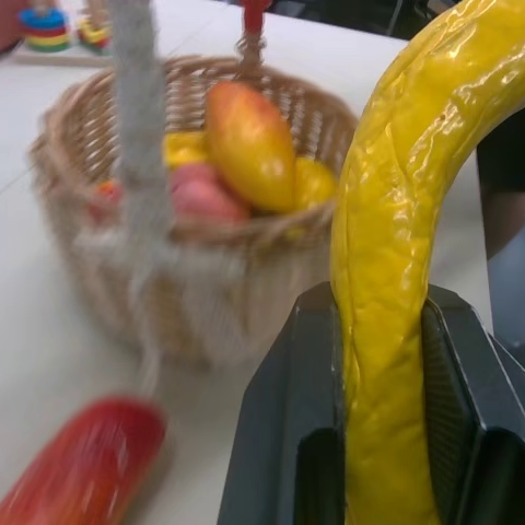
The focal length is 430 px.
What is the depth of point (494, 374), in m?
0.061
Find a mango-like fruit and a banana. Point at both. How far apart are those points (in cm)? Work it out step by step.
Mango-like fruit: at (251, 139), depth ≈ 27.6 cm
Banana: at (491, 55), depth ≈ 7.9 cm
Offset across the image ≈ 8.7 cm
Depth offset = 27.6 - 7.9 = 19.7 cm
Straight-line distance = sqrt(offset across the image^2 + depth offset^2) = sqrt(8.7^2 + 19.7^2) = 21.5 cm
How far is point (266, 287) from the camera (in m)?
0.201
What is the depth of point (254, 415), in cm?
6.0
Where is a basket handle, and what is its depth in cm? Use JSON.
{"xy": [251, 44], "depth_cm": 31.9}
